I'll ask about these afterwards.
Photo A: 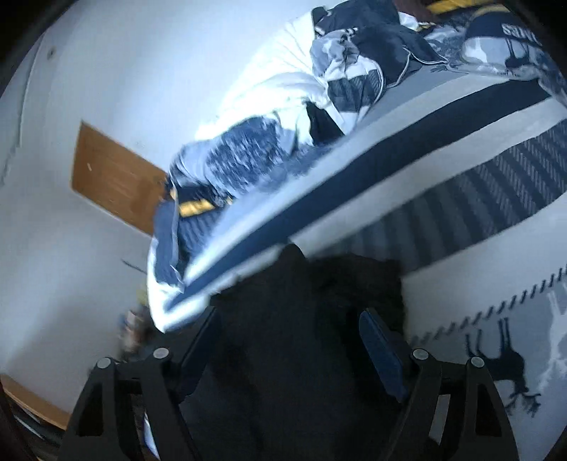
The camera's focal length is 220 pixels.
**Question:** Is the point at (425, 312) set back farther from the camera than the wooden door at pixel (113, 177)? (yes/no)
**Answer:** no

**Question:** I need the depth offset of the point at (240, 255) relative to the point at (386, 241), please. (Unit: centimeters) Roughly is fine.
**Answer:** The point at (240, 255) is 29 cm farther back.

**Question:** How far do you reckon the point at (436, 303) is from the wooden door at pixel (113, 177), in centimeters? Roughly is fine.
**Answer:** Straight line: 271 cm.

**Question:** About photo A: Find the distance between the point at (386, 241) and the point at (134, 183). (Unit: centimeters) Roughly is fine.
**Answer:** They're about 248 cm apart.

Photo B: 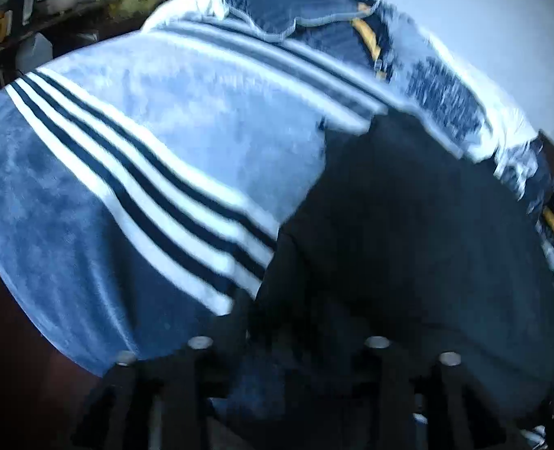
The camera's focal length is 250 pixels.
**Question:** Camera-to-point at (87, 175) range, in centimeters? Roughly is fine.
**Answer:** Somewhere near 16 cm.

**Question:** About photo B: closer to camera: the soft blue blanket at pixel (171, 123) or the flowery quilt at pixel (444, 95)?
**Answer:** Pretty sure it's the soft blue blanket.

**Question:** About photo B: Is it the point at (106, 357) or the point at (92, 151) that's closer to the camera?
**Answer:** Going with the point at (106, 357).

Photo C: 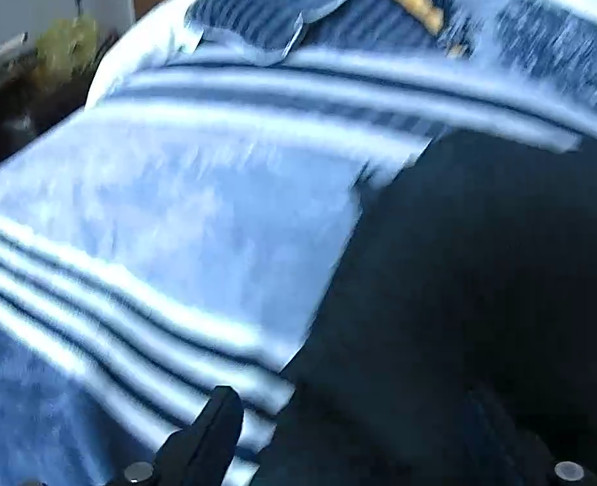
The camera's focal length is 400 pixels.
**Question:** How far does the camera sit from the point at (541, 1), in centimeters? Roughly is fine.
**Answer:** Around 65 cm.

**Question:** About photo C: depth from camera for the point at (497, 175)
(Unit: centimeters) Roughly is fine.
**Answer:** Its depth is about 22 cm.

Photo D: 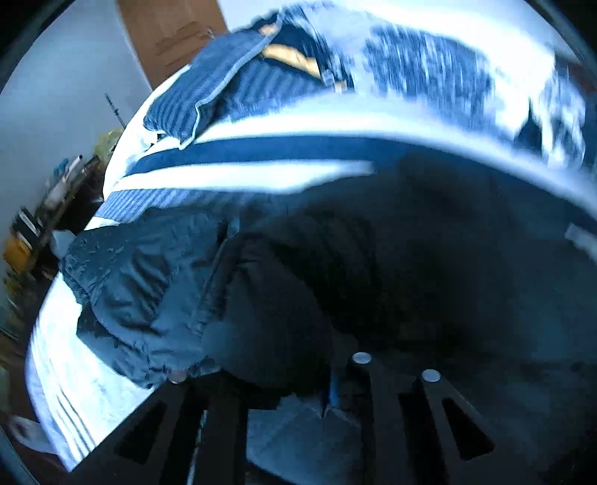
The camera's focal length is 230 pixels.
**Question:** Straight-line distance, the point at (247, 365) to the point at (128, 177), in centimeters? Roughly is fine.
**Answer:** My estimate is 70 cm.

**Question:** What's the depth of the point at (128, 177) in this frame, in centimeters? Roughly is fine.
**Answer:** The camera is 51 cm from the point at (128, 177).

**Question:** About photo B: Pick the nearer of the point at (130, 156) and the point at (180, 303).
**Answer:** The closer one is the point at (180, 303).

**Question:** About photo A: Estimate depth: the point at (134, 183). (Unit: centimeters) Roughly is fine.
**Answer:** Roughly 185 cm.

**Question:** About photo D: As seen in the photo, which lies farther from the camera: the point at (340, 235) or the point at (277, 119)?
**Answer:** The point at (277, 119) is further away.

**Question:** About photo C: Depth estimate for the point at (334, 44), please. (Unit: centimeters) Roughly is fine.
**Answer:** It's roughly 81 cm from the lens.

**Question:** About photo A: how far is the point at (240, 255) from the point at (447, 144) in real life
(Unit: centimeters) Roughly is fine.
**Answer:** 50 cm

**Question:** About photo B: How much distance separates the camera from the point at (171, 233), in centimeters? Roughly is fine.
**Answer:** Somewhere near 17 cm.

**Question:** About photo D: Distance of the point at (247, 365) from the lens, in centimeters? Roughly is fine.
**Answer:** 7 cm or so.

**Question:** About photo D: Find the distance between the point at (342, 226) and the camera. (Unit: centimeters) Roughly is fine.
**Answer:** Depth: 16 cm.

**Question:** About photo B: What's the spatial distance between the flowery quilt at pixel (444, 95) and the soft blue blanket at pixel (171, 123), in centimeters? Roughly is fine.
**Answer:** Best guess: 88 cm.

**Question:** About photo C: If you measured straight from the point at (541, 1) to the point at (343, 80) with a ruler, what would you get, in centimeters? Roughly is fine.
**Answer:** Approximately 53 cm.

